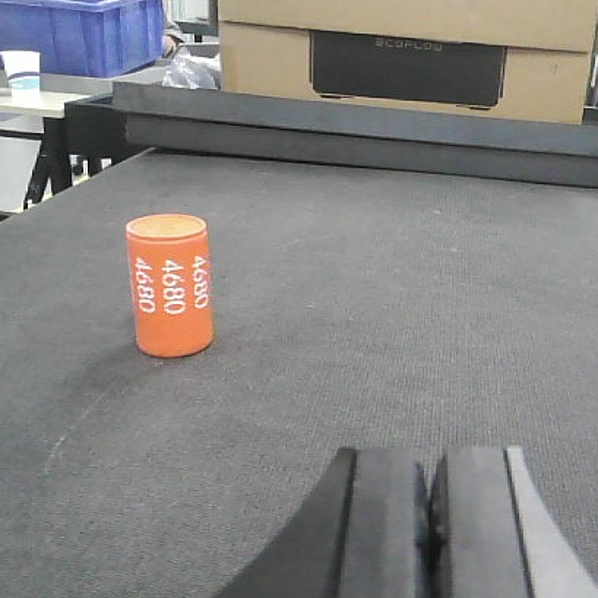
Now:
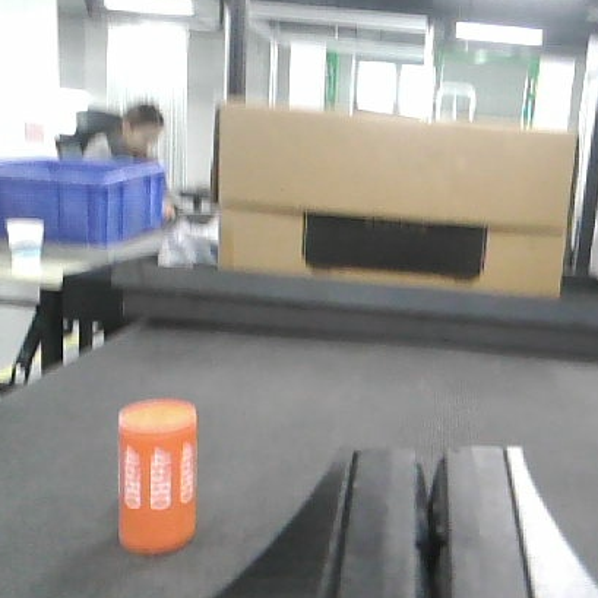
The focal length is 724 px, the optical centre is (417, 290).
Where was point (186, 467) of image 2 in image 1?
[199, 274]
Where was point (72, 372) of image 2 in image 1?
[79, 194]
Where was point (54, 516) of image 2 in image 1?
[71, 324]
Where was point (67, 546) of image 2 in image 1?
[86, 349]
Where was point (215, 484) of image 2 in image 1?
[230, 298]
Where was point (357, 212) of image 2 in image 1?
[367, 29]
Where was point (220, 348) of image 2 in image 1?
[228, 175]
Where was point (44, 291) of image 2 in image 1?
[47, 119]
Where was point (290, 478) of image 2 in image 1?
[304, 294]
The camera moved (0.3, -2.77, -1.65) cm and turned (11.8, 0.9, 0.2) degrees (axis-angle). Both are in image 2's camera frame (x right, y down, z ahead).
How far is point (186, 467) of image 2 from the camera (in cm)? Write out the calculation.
Same point in image 1: (199, 274)
Lens distortion: small
With the camera's turn undone = (199, 274) rotated by (-11.8, -0.9, -0.2) degrees = (183, 426)
Disparity in y = 426 - 467 = -41 px
Pixels from centre = 426 - 290 = 136 px
Depth = (focal length * move down - pixels from centre * move ahead) / disparity = (724 * (-2.77) - 136 * (-1.65)) / (-41) = (-2005.48 - (-224.4)) / (-41) = -1781.08 / (-41) = 43.4 cm
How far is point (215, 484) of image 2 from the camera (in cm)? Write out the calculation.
Same point in image 1: (230, 298)
Lens distortion: small
With the camera's turn undone = (230, 298) rotated by (-11.8, -0.9, -0.2) degrees = (213, 451)
Disparity in y = 451 - 484 = -33 px
Pixels from centre = 451 - 290 = 161 px
Depth = (focal length * move down - pixels from centre * move ahead) / disparity = (724 * (-2.77) - 161 * (-1.65)) / (-33) = (-2005.48 - (-265.65)) / (-33) = -1739.83 / (-33) = 52.7 cm
